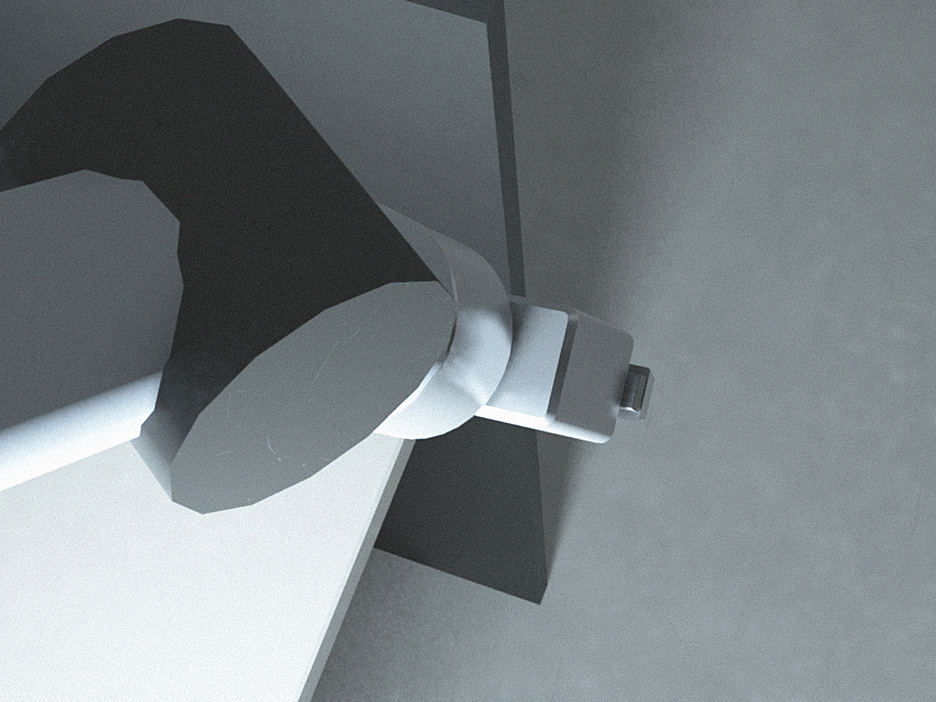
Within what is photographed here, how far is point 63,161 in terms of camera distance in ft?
1.380

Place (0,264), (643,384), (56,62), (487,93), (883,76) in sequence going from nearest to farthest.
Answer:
(0,264)
(643,384)
(487,93)
(56,62)
(883,76)

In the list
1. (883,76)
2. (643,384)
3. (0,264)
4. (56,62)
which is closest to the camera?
(0,264)

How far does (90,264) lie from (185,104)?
5.2 centimetres

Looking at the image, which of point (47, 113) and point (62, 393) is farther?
point (47, 113)

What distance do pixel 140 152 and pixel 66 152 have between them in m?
0.019

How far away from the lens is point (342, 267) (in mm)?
406

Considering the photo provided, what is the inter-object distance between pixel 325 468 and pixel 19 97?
11.26 inches

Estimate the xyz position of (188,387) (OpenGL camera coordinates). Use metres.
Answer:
(-0.061, -0.008, -0.400)

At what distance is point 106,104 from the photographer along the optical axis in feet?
1.382

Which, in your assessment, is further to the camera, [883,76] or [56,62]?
[883,76]

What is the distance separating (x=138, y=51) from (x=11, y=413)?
0.100m

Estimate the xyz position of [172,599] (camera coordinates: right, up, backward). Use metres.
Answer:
(-0.141, -0.119, -0.874)

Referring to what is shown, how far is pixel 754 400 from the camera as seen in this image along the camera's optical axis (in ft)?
5.454

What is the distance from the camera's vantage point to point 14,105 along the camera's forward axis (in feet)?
3.333

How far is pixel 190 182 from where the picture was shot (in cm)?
41.2

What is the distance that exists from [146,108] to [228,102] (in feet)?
0.064

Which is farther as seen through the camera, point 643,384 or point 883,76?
point 883,76

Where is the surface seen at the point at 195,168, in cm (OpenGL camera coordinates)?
(-6.2, 4.1, -41.3)

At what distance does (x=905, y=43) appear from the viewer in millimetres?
1799

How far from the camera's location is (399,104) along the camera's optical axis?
84.9 centimetres

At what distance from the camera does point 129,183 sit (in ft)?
1.348

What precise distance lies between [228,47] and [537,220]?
4.299 ft
